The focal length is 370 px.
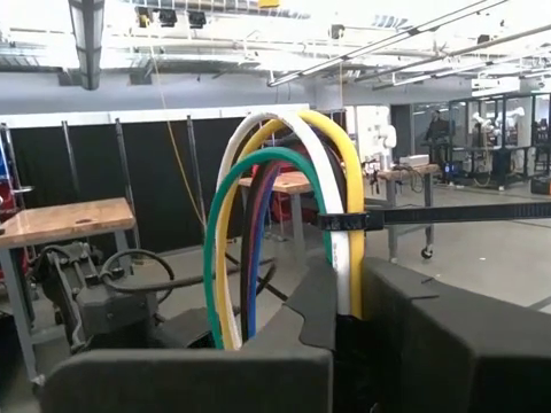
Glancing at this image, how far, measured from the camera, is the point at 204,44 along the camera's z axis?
194.74 inches

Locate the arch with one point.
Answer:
[279,195]

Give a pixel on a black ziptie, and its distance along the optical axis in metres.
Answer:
[343, 218], 0.093 metres

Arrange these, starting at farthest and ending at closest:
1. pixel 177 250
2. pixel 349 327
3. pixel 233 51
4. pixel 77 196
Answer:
pixel 233 51 > pixel 177 250 > pixel 77 196 > pixel 349 327

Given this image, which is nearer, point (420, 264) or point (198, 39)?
point (420, 264)

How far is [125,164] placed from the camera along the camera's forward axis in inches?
173.85

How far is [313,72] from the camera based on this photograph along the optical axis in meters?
5.570

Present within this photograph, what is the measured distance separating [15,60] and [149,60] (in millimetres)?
1465

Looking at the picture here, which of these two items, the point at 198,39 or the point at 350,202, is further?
the point at 198,39

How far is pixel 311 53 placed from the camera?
5.373 meters

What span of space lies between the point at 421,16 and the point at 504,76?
181.8 centimetres

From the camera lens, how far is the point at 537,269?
3.192 meters

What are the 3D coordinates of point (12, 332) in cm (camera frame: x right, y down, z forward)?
(-214.8, 102.9, 317.2)

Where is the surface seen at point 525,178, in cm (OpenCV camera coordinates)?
(402.3, -45.6, 565.1)

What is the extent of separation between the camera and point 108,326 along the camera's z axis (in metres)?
0.320

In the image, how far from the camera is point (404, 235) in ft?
14.534

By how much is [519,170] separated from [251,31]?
182.37 inches

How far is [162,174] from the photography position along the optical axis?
462.9 centimetres

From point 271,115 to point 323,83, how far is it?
5928 mm
